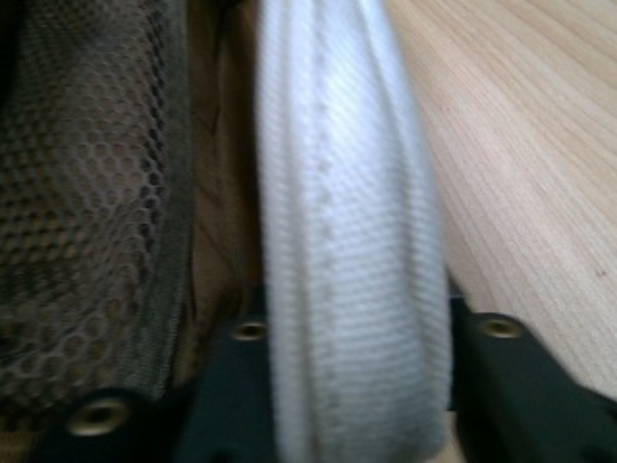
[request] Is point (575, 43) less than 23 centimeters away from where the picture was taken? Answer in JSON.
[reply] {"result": true}
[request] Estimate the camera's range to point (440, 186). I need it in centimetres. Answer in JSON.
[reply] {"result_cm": 15.1}
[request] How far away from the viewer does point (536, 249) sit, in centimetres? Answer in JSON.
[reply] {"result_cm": 13.4}
